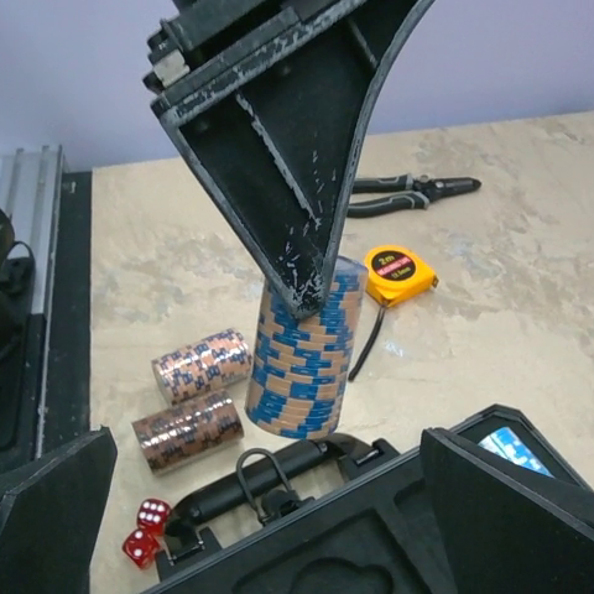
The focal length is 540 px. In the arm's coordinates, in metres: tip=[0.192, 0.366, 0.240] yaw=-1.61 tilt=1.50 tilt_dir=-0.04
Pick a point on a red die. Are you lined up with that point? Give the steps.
Red die: at (140, 547)
Spot straight below the gripper: below the picture
Offset right in the picture ≈ -0.079 m
Offset up in the picture ≈ 0.045 m
Picture right, in the arm's axes = (cos(yaw), sin(yaw)) = (cos(-1.61), sin(-1.61)) = (-0.039, -0.999)
Picture up, in the arm's axes = (-sin(yaw), cos(yaw)) = (0.999, -0.039)
Move = offset right * picture right + offset up * picture up = -0.079 * (-0.039, -0.999) + 0.045 * (0.999, -0.039) = (0.048, 0.077) m
Target = tip + move = (0.192, 0.366) + (0.048, 0.077) = (0.240, 0.443) m
Length of the move = sqrt(0.048^2 + 0.077^2) = 0.091 m
Lined up (within 0.02 m)? 0.091 >= 0.02, so no
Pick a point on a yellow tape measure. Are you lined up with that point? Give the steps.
Yellow tape measure: at (402, 277)
Spot straight below the gripper: below the picture
Offset right in the picture ≈ 0.119 m
Offset up in the picture ≈ 0.272 m
Picture right, in the arm's axes = (cos(yaw), sin(yaw)) = (cos(-1.61), sin(-1.61)) = (-0.039, -0.999)
Picture up, in the arm's axes = (-sin(yaw), cos(yaw)) = (0.999, -0.039)
Move = offset right * picture right + offset up * picture up = 0.119 * (-0.039, -0.999) + 0.272 * (0.999, -0.039) = (0.267, -0.129) m
Target = tip + move = (0.192, 0.366) + (0.267, -0.129) = (0.459, 0.237) m
Length of the move = sqrt(0.267^2 + (-0.129)^2) = 0.297 m
Lined up (within 0.02 m)? 0.297 >= 0.02, so no
